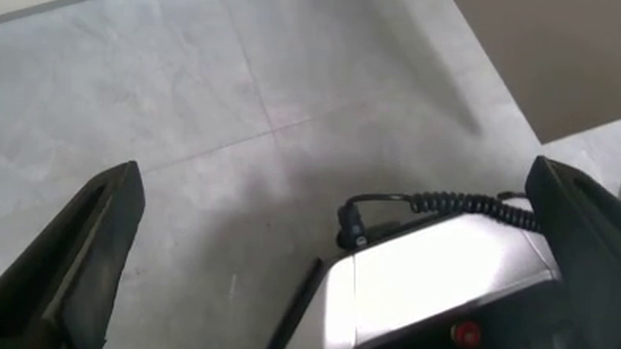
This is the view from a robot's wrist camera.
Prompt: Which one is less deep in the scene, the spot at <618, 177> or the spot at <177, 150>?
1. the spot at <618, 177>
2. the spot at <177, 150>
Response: 2.

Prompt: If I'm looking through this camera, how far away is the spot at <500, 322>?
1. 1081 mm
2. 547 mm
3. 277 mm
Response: 2.

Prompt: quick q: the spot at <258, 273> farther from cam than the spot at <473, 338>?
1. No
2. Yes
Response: 2.

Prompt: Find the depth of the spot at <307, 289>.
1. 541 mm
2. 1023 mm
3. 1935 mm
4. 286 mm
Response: 1.

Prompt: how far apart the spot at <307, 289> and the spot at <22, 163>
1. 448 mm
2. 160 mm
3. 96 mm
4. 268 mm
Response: 1.

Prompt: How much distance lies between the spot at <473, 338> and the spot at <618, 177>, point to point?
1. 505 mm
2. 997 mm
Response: 1.

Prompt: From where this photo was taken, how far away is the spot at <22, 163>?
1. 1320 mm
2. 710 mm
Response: 2.

